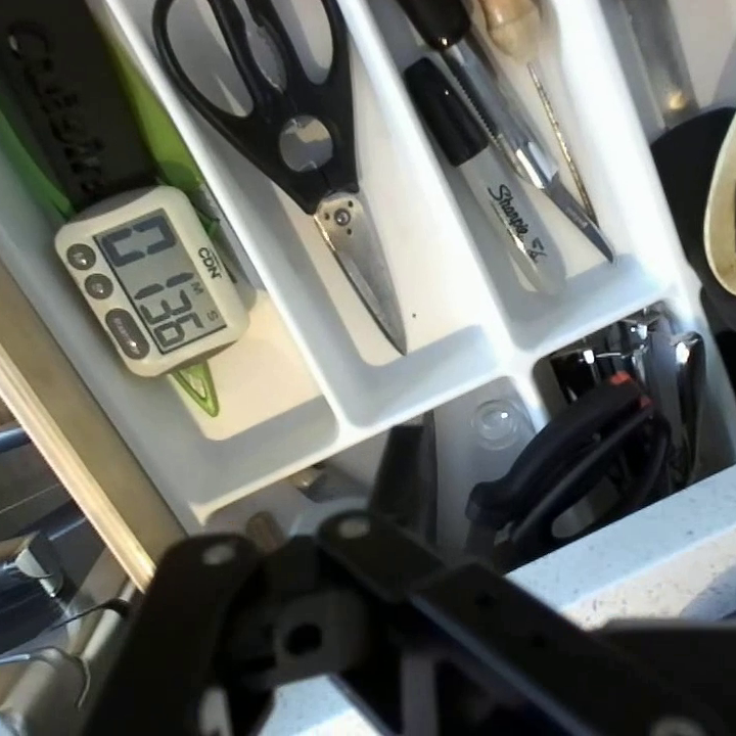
**Imagine a barrier running down the right edge of the frame. Which would be nearer to it sideways, the timer or the scissors?**
the scissors

**With the camera held level facing north, which way from centre lies the timer, west or east?**
west

**After turning the picture upside down, would the scissors end up nearer the top edge than the timer?**
no

